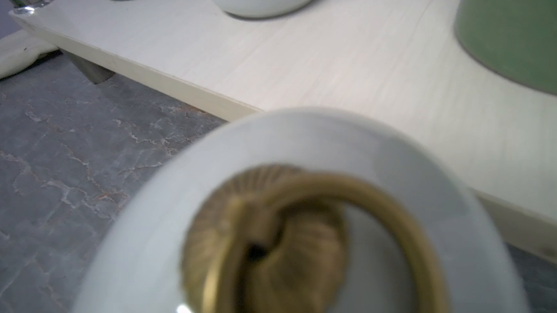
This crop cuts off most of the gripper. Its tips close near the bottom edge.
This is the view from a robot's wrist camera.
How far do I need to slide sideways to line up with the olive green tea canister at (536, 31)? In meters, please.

0.067 m right

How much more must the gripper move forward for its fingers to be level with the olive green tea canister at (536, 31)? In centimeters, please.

about 1.1 cm

